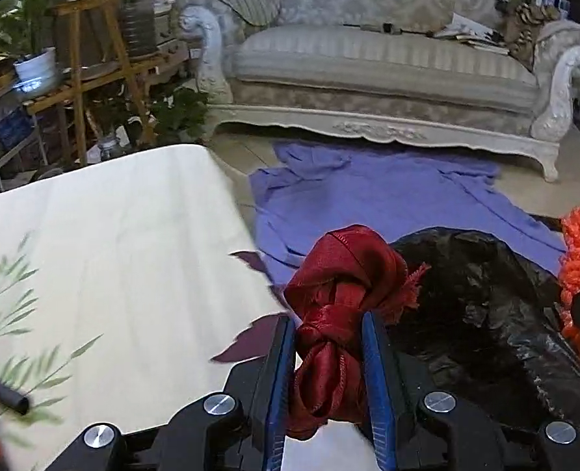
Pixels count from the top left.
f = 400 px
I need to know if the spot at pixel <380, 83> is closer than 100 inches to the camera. Yes
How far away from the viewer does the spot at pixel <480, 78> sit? 1318 millimeters
